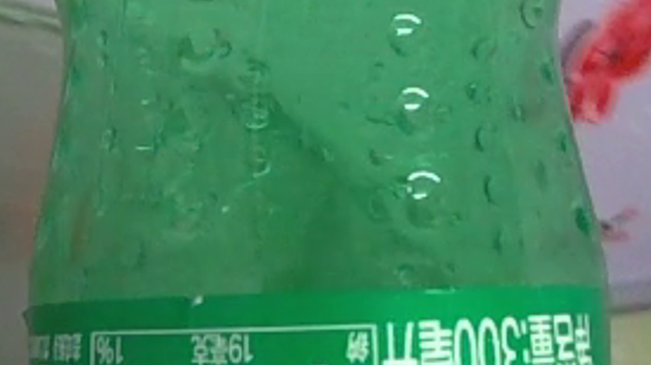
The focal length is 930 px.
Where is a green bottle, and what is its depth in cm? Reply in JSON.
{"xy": [320, 351], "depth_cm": 6.9}
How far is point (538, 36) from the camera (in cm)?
8.9
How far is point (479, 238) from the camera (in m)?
0.076
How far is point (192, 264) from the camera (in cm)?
7.3
